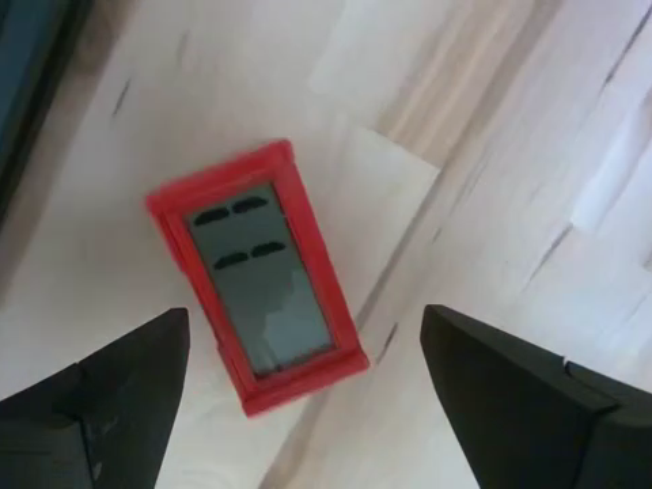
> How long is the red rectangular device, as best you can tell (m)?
0.059
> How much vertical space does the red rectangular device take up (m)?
0.016
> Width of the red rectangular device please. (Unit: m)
0.032
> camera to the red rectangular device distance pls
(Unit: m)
0.100
